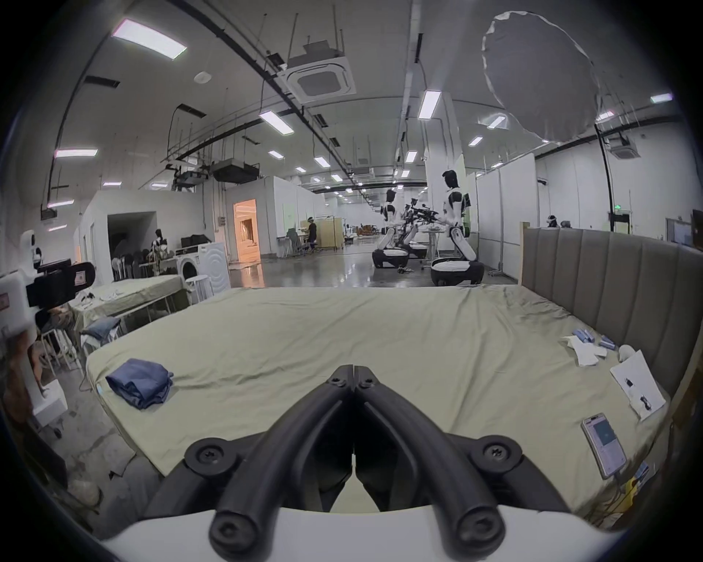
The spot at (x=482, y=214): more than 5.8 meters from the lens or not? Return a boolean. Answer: false
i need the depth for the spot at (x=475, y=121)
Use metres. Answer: 5.19 meters or so.
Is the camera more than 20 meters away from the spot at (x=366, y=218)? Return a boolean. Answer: false
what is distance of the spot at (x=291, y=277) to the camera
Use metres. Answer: Its depth is about 4.29 meters.
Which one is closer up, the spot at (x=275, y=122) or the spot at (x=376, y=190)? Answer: The closer one is the spot at (x=275, y=122).
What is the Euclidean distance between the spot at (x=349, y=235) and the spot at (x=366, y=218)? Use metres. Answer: Roughly 0.91 meters.
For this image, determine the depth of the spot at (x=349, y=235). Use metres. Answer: The depth is 7.86 meters.
